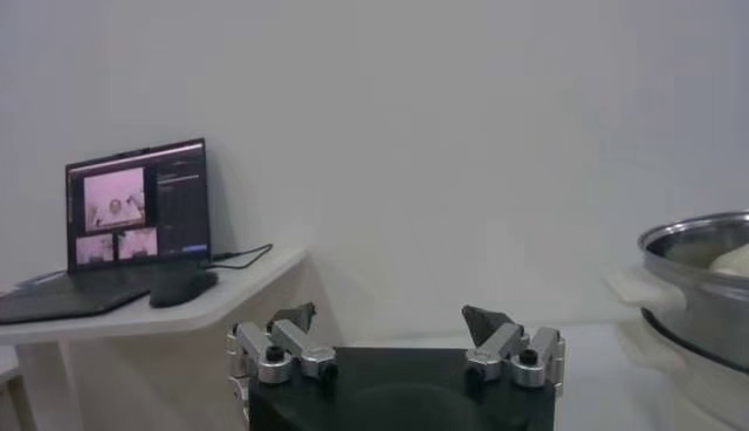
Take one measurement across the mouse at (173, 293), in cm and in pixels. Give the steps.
Physical size ≈ 9.9 cm
Endpoints: (149, 302), (218, 277)
Apparent size = √((218 - 149)² + (302 - 277)²) = 73 px
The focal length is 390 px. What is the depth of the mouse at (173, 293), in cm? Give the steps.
Distance = focal length · physical size / apparent size = 390 · 9.9 / 73 = 52.9 cm
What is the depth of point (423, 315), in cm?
76.1
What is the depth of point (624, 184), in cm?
66.3
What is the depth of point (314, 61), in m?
0.752
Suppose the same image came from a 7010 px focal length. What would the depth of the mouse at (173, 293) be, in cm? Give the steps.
Distance = focal length · physical size / apparent size = 7010 · 9.9 / 73 = 950.7 cm
